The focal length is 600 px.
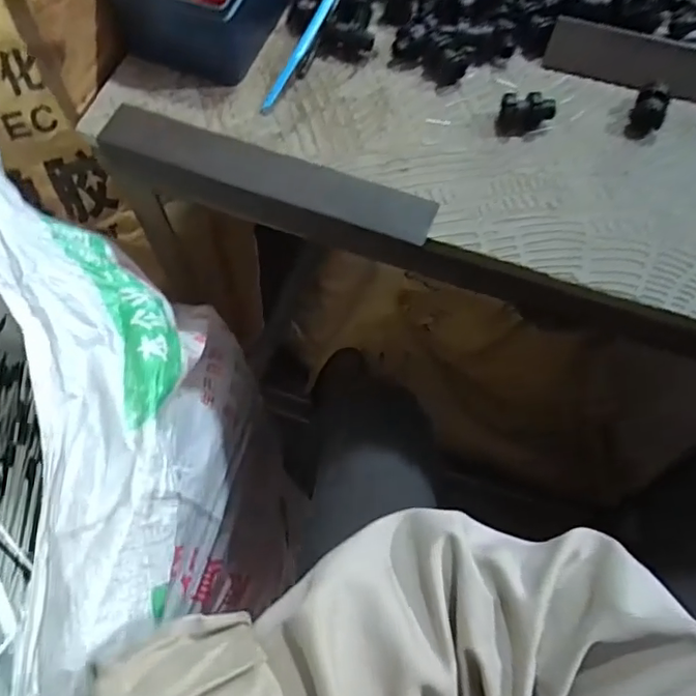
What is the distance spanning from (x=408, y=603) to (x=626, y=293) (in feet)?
0.853

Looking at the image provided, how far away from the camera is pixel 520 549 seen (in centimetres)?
24.7

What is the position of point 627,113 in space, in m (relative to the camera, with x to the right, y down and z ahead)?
(0.212, -0.178, 0.452)

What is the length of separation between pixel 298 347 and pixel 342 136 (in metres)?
0.819

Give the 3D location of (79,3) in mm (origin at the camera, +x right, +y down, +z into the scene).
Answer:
(-180, -230, 399)

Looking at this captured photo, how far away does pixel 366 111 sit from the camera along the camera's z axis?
44.2 centimetres

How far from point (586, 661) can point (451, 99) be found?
0.390 metres

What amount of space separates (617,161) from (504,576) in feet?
1.112

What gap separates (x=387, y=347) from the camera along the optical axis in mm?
1084

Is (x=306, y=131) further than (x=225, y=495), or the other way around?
(x=225, y=495)

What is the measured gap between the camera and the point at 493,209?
0.412 metres

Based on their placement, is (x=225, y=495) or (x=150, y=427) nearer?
(x=150, y=427)

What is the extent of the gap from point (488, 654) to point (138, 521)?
22.2cm

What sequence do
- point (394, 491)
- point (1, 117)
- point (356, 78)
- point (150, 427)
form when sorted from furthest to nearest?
point (1, 117)
point (394, 491)
point (356, 78)
point (150, 427)

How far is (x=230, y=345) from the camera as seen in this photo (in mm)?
617

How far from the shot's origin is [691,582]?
1.987 feet

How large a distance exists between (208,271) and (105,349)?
519 millimetres

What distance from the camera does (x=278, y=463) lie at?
0.930 m

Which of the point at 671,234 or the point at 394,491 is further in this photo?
the point at 394,491

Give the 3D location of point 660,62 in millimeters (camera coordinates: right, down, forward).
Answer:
(238, -217, 454)

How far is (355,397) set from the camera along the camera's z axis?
1.813 ft

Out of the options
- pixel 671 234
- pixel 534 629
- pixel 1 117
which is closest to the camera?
pixel 534 629

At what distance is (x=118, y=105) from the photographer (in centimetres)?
43.6
